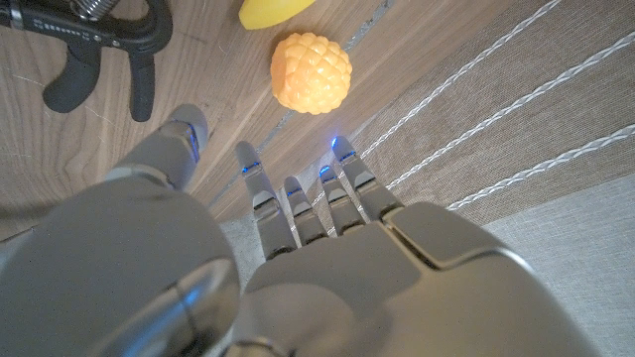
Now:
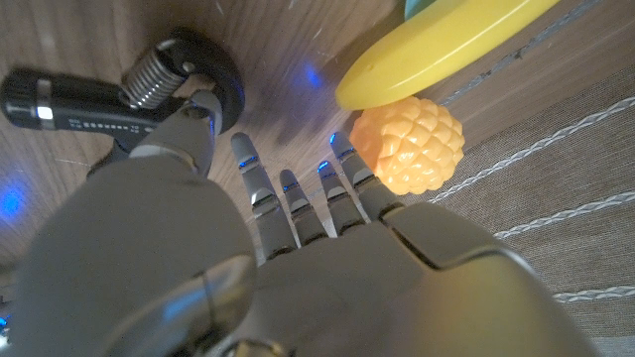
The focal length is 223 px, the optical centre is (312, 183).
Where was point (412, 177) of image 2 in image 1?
[312, 90]
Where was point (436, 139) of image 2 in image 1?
[326, 61]
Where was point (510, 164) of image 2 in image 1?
[419, 110]
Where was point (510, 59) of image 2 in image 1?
[383, 9]
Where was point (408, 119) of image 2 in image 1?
[303, 45]
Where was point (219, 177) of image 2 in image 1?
[167, 112]
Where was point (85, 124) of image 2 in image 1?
[46, 25]
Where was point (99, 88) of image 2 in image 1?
[54, 0]
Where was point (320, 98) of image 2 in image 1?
[239, 32]
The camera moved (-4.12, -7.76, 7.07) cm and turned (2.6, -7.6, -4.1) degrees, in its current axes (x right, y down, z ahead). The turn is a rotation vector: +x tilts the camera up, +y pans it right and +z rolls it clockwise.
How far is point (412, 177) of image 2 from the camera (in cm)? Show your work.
Match in image 1: (312, 90)
Lens distortion: small, but non-square pixels can throw off triangulation
Depth by eye ≈ 18.2 cm
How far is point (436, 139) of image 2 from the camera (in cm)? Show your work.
Match in image 1: (326, 61)
Lens distortion: small, but non-square pixels can throw off triangulation
Depth by eye ≈ 17.4 cm
